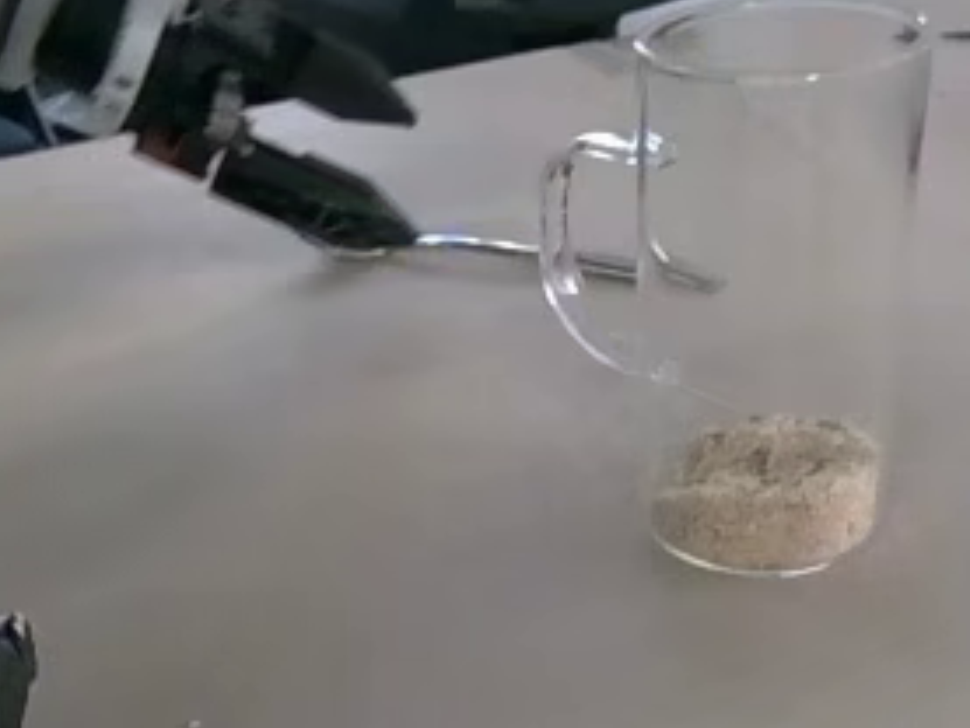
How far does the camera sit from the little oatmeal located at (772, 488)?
Around 32.7 centimetres.
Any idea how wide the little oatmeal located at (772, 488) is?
Around 3.8 centimetres.
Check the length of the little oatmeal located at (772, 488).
Around 5.4 centimetres.
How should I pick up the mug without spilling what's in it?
Gently by the handle, keeping it upright.
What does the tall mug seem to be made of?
It seems to be made of clear glass.
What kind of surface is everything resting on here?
It's a plain, smooth, light greyish tabletop.
